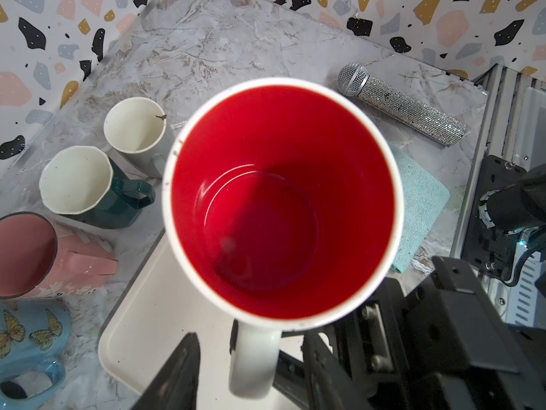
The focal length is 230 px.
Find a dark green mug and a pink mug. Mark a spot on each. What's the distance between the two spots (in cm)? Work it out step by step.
Dark green mug: at (87, 190), depth ≈ 31.7 cm
Pink mug: at (35, 257), depth ≈ 29.8 cm
Difference in the image plane ≈ 9.9 cm
Depth difference = 31.7 - 29.8 = 1.9 cm
Total distance = √(difference in the image plane² + depth difference²) = √(9.9² + 1.9²) = 10.1 cm
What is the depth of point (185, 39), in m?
0.477
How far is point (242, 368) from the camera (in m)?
0.083
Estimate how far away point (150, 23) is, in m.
0.488
